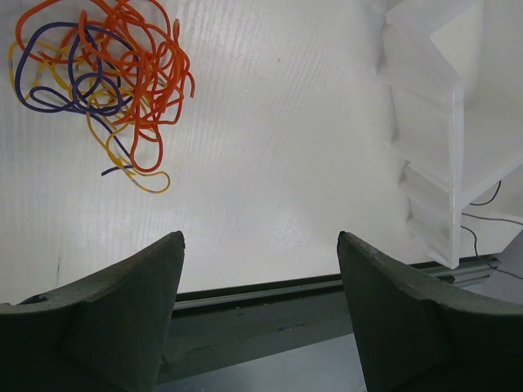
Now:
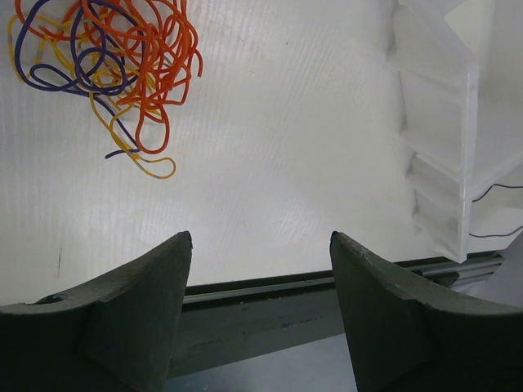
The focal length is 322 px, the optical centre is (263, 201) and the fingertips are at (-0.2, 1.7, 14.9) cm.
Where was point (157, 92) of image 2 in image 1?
[151, 112]
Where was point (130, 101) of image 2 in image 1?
[125, 121]
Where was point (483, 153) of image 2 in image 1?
[472, 163]
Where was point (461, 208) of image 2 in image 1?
[451, 217]
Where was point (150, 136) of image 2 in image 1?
[146, 152]
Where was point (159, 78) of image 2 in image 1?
[153, 99]
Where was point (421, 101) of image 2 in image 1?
[411, 114]
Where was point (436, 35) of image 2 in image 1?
[422, 54]
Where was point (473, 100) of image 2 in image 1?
[459, 116]
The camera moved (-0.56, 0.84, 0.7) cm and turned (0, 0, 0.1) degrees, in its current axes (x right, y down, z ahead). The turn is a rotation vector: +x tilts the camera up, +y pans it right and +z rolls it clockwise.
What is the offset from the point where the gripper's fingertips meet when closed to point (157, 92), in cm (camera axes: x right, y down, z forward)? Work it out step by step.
Match in image 1: (151, 112)
Lens distortion: small
Without the rotation = (151, 112) rotated by (0, 0, -0.1) degrees = (151, 112)
Parallax in y = 112 - 92 = 20 px
Pixels from centre = 112 - 201 = -89 px
Depth = (focal length * move down - pixels from centre * move ahead) / parallax = (322 * 0.84 - (-89) * 0.7) / 20 = (270.48 - (-62.3)) / 20 = 332.78 / 20 = 16.6 cm
Right of the camera = (x - centre x) * depth / focal length = (157 - 263) * 16.6 / 322 = -5.5 cm
Down from the camera = (y - centre y) * depth / focal length = (92 - 201) * 16.6 / 322 = -5.6 cm
From the fingertips = (right, down, depth) - fingertips = (-5.5, -5.6, 16.6) - (-0.2, 1.7, 14.9) = (-5.3, -7.3, 1.7) cm
Would the fingertips close on that exact spot? no
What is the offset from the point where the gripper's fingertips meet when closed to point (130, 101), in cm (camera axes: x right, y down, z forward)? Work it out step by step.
Match in image 1: (125, 121)
Lens distortion: small
Without the rotation = (125, 121) rotated by (0, 0, -0.1) degrees = (125, 121)
Parallax in y = 121 - 101 = 20 px
Pixels from centre = 121 - 201 = -80 px
Depth = (focal length * move down - pixels from centre * move ahead) / parallax = (322 * 0.84 - (-80) * 0.7) / 20 = (270.48 - (-56)) / 20 = 326.48 / 20 = 16.3 cm
Right of the camera = (x - centre x) * depth / focal length = (130 - 263) * 16.3 / 322 = -6.7 cm
Down from the camera = (y - centre y) * depth / focal length = (101 - 201) * 16.3 / 322 = -5.1 cm
From the fingertips = (right, down, depth) - fingertips = (-6.7, -5.1, 16.3) - (-0.2, 1.7, 14.9) = (-6.5, -6.8, 1.4) cm
Would the fingertips close on that exact spot? no
